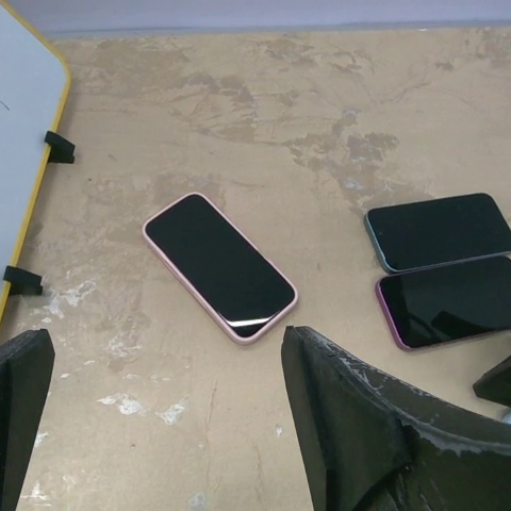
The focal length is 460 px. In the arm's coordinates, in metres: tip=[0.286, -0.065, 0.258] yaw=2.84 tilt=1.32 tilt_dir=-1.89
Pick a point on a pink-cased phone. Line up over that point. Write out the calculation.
Pink-cased phone: pixel (237, 340)
Going straight down, the gripper lands at: (170, 435)
Offset right in the image ≈ 0.056 m
Offset up in the image ≈ 0.076 m
Image right, in the arm's axes = (cos(yaw), sin(yaw)) = (cos(2.84), sin(2.84)) = (-0.955, 0.297)
Image up, in the arm's axes = (-sin(yaw), cos(yaw)) = (-0.297, -0.955)
Move = offset right × image right + offset up × image up = 0.056 × (-0.955, 0.297) + 0.076 × (-0.297, -0.955) = (-0.076, -0.056) m
Target = tip + move = (0.286, -0.065) + (-0.076, -0.056) = (0.210, -0.121) m
Distance to move = √((-0.076)² + (-0.056)²) = 0.094 m
Lined up already (within 0.02 m)? 0.094 ≥ 0.02, so no
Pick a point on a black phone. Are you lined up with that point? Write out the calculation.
Black phone: pixel (441, 231)
Going straight down, the gripper lands at: (170, 435)
Offset right in the image ≈ 0.265 m
Offset up in the image ≈ 0.189 m
Image right, in the arm's axes = (cos(yaw), sin(yaw)) = (cos(2.84), sin(2.84)) = (-0.955, 0.297)
Image up, in the arm's axes = (-sin(yaw), cos(yaw)) = (-0.297, -0.955)
Move = offset right × image right + offset up × image up = 0.265 × (-0.955, 0.297) + 0.189 × (-0.297, -0.955) = (-0.309, -0.102) m
Target = tip + move = (0.286, -0.065) + (-0.309, -0.102) = (-0.023, -0.167) m
Distance to move = √((-0.309)² + (-0.102)²) = 0.325 m
Lined up (within 0.02 m)? 0.325 ≥ 0.02, so no
